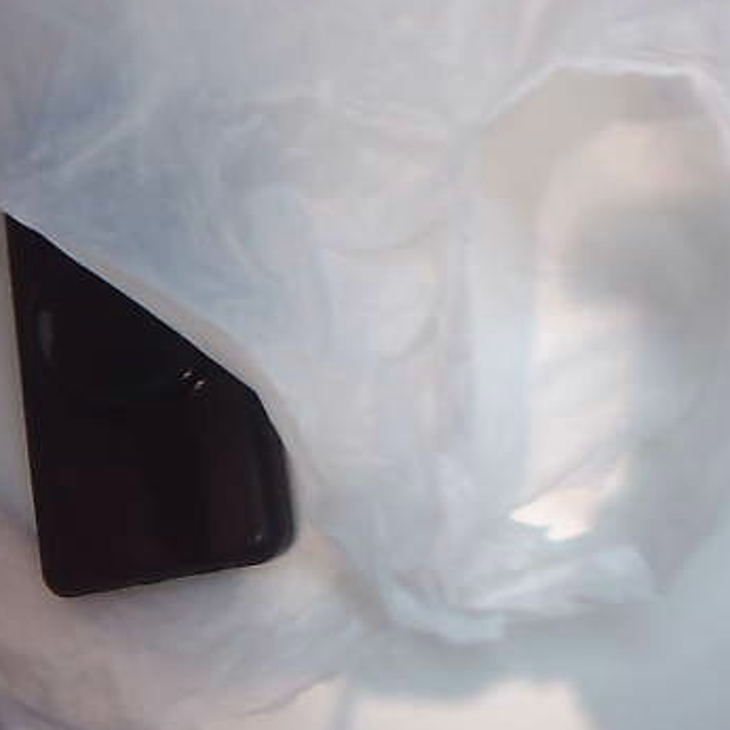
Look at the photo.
Depth-wise, along the approach, the bag located at column 406, row 161 lies in front of the fingers by 0.188 m.
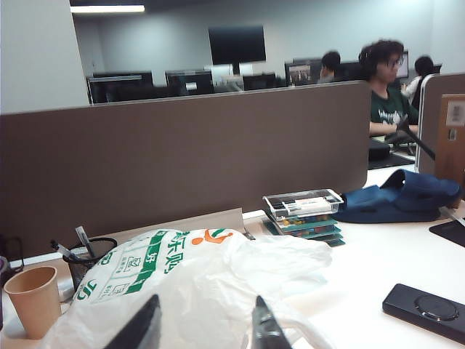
Depth-wise, along the approach, the bag located at column 210, row 291 lies in front of the fingers by 0.177 m.
